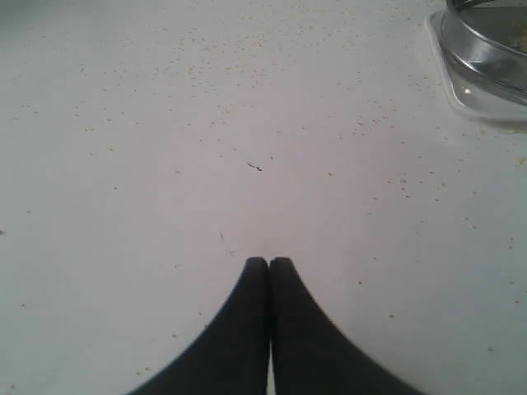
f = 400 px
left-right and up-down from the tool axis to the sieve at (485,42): 181 millimetres right / 59 millimetres up
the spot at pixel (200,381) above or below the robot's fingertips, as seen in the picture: below
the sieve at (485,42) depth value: 336 millimetres
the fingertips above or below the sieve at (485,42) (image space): below
